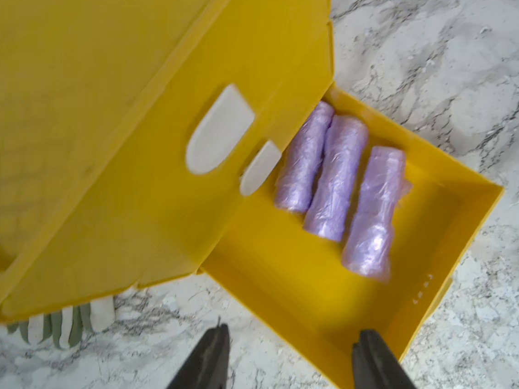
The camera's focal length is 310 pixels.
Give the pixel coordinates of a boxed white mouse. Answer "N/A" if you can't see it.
N/A
